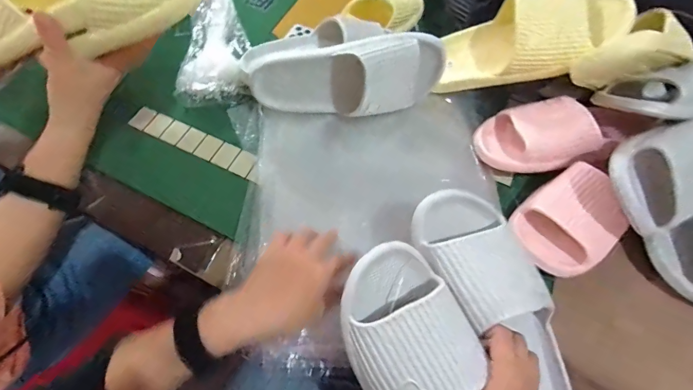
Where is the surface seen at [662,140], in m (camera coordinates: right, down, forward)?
(0.358, -0.063, 0.425)

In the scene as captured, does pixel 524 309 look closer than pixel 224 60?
Yes

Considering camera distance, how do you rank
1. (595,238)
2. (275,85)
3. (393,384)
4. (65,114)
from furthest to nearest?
(275,85), (595,238), (65,114), (393,384)

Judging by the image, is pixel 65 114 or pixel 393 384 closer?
pixel 393 384

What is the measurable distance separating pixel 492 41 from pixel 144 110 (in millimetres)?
525

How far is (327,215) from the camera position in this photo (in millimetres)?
464

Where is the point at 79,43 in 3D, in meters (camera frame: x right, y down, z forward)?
(-0.253, -0.144, 0.322)

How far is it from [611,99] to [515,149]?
122mm

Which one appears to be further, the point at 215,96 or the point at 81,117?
the point at 215,96

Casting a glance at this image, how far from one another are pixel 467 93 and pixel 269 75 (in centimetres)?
29.1

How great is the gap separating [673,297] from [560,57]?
31.6cm

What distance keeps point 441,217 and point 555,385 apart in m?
0.197

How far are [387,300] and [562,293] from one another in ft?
0.856

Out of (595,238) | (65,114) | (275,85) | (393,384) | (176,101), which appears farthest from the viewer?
(176,101)

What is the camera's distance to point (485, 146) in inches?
19.51

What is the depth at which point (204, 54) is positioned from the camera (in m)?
0.553

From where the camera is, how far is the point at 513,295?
32.8cm

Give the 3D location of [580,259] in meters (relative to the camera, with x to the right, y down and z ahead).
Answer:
(0.269, 0.074, 0.428)

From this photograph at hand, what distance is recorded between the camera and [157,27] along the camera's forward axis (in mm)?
305

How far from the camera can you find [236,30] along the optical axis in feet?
1.977

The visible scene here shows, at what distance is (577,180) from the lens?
0.438 m

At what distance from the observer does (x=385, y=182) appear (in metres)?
0.475

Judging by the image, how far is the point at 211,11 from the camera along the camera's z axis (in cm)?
58.6
